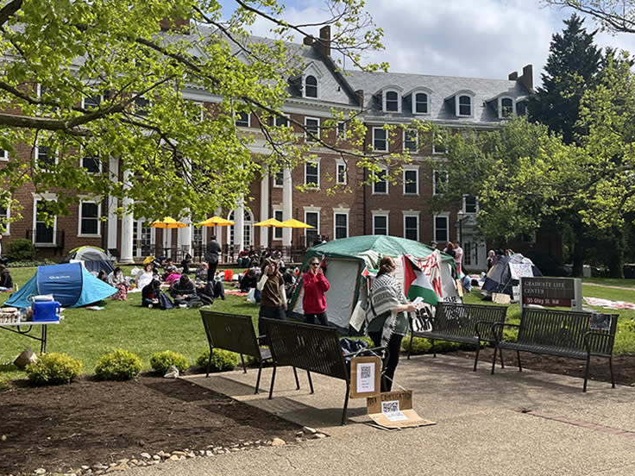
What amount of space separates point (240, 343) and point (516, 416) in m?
3.78

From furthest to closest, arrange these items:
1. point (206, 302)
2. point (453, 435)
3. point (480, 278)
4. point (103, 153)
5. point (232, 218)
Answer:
point (232, 218)
point (480, 278)
point (206, 302)
point (103, 153)
point (453, 435)

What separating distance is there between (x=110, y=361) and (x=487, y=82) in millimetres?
47524

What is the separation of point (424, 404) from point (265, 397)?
1.97m

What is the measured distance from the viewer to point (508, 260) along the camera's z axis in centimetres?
2216

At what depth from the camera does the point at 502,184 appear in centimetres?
3740

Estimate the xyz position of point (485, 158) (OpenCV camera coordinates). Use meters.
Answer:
(11.04, -5.25, 40.16)

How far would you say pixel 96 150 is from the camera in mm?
7566

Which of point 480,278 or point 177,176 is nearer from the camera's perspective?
point 177,176

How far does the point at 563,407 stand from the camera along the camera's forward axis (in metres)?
7.25

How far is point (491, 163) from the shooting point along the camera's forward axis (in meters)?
38.8

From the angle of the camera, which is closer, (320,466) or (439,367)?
(320,466)

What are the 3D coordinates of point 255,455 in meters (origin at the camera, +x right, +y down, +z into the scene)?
(-0.53, 1.87, 5.25)

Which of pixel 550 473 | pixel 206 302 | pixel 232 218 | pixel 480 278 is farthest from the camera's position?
pixel 232 218

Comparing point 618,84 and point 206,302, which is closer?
point 618,84

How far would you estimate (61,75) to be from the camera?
7.51m

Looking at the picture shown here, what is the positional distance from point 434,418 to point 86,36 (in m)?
5.69

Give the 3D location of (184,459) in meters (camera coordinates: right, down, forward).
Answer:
(-1.12, 1.86, 5.14)

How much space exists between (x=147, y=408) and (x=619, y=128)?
11928 mm

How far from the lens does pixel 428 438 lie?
583 cm

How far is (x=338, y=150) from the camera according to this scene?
8389 millimetres

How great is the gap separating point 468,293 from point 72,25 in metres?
19.4

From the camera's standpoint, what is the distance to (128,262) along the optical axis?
3378 cm
